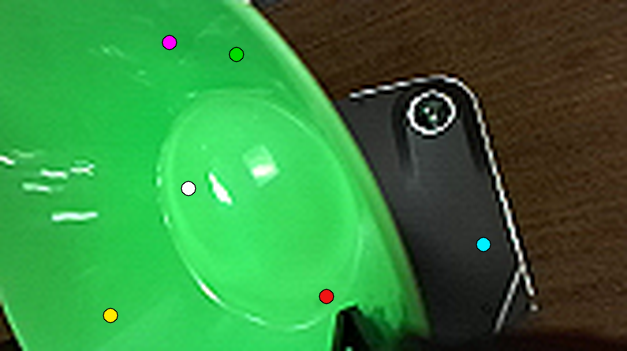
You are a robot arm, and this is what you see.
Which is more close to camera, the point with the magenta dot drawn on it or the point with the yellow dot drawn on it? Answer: The point with the magenta dot drawn on it.
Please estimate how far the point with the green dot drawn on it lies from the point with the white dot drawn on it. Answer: Roughly 3.2 inches.
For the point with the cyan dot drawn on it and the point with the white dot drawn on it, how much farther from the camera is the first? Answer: Roughly 8.1 inches.
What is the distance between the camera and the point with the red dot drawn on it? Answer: Roughly 6.2 inches.
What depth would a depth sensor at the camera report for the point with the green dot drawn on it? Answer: Roughly 4.8 inches.
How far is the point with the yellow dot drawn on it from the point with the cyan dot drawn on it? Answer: Roughly 14.3 inches.
